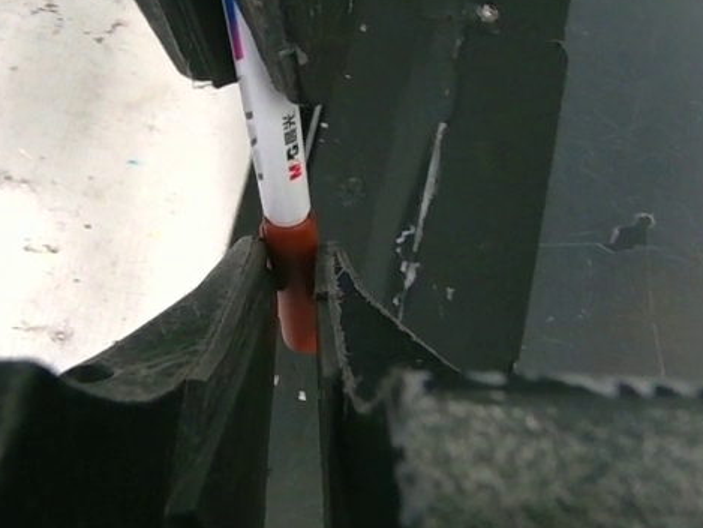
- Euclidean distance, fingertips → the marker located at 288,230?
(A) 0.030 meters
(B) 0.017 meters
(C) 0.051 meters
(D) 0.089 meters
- B
